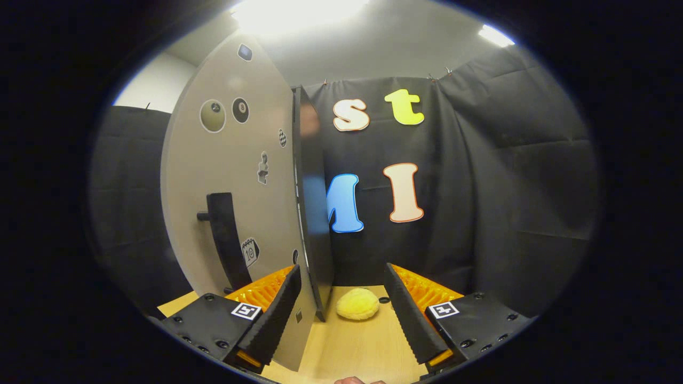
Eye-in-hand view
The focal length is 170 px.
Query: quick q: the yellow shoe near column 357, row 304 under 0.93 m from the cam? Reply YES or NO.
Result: YES
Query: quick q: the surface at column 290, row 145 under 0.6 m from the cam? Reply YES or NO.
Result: YES
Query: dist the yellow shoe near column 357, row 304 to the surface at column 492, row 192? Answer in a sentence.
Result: Measured in 3D, the distance from the yellow shoe near column 357, row 304 to the surface at column 492, row 192 is 0.794 m.
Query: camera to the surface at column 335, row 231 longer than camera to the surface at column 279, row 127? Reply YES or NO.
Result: YES
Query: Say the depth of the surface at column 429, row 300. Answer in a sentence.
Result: The camera sees the surface at column 429, row 300 at a depth of 0.083 m.
